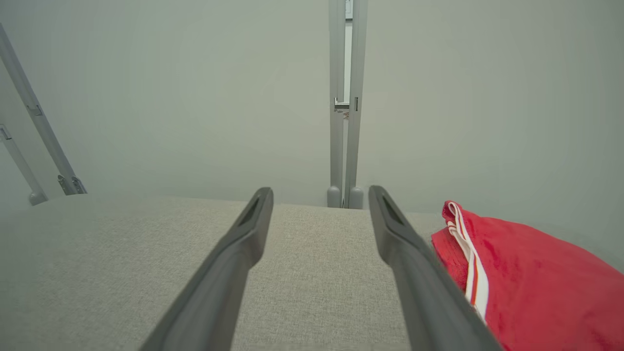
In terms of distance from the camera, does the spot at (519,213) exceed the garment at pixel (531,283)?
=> Yep
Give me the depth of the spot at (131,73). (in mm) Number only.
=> 662
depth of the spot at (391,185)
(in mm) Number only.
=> 686
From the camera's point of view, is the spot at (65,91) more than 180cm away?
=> Nope
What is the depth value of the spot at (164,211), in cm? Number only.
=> 42.4
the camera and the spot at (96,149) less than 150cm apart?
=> Yep
